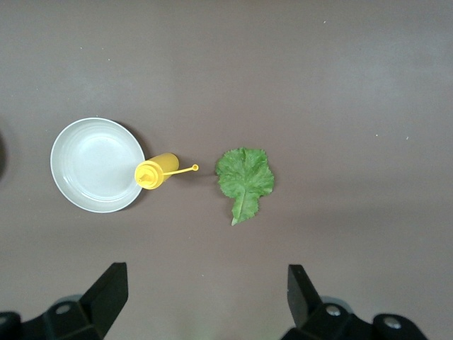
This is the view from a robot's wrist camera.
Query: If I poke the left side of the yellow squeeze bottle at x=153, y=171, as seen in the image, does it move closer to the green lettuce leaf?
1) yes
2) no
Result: 1) yes
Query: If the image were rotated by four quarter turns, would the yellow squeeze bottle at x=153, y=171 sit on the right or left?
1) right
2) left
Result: 2) left
